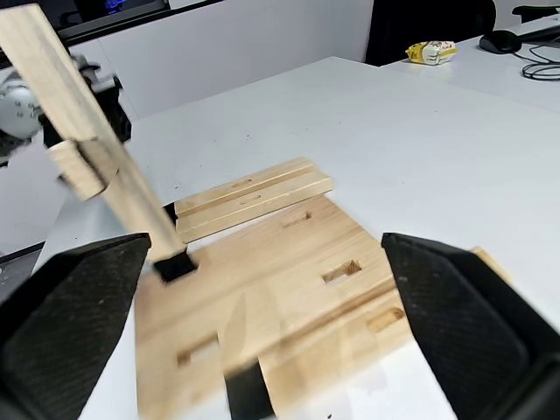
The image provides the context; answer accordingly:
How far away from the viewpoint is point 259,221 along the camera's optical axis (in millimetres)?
315

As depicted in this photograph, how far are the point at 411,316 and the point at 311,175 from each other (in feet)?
1.006

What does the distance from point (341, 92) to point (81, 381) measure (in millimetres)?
685

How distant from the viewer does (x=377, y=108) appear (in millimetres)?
517

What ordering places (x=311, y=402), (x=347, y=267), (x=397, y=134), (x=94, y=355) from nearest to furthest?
(x=94, y=355) → (x=311, y=402) → (x=347, y=267) → (x=397, y=134)

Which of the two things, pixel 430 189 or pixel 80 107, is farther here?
pixel 430 189

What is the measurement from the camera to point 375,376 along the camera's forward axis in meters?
0.190

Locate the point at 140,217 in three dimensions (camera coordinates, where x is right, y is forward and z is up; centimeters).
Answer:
(-11.8, 23.9, 0.7)

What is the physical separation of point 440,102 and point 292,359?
20.10 inches

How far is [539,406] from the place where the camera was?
43 mm

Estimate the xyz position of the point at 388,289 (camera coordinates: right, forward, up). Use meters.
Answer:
(0.098, 0.222, -0.053)

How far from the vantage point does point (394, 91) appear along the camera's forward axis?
0.557 meters

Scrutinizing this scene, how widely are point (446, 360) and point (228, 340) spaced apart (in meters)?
0.186

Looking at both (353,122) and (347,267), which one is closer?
(347,267)

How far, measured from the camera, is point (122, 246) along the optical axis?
3.31 inches

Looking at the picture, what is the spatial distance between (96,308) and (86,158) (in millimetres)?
167

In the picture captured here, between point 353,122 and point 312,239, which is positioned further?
point 353,122

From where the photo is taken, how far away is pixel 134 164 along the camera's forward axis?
22.9 centimetres

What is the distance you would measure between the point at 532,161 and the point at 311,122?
344mm

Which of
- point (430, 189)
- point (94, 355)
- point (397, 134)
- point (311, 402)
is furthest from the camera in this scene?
point (397, 134)

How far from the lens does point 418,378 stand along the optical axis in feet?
0.605

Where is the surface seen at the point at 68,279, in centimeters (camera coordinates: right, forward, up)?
(-4.8, 6.2, -1.3)

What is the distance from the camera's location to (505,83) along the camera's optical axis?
1.579 feet
